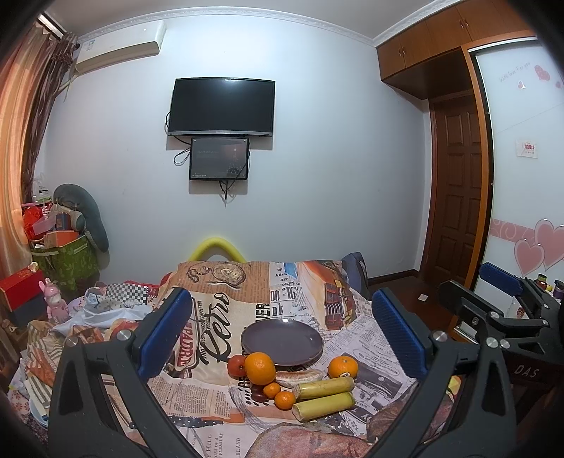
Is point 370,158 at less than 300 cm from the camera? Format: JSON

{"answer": true}

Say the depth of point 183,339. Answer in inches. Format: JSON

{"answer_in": 16.7}

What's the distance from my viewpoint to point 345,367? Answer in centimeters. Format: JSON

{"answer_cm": 35.1}

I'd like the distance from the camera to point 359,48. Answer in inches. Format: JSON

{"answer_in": 57.6}

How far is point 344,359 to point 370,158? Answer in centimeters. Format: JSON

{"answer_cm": 172.1}

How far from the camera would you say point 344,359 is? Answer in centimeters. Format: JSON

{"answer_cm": 37.4}

